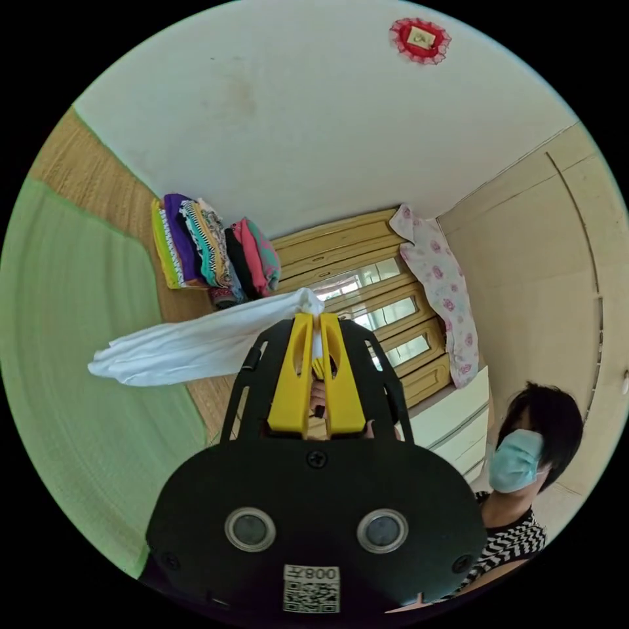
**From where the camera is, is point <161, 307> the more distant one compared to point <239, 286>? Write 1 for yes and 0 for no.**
0

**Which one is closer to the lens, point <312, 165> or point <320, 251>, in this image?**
point <312, 165>

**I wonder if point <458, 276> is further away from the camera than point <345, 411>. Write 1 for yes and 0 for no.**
1

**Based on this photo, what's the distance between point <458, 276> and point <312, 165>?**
approximately 171.5 centimetres

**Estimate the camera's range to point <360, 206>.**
approximately 137.8 centimetres

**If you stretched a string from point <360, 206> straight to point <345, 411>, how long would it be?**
approximately 169.5 centimetres

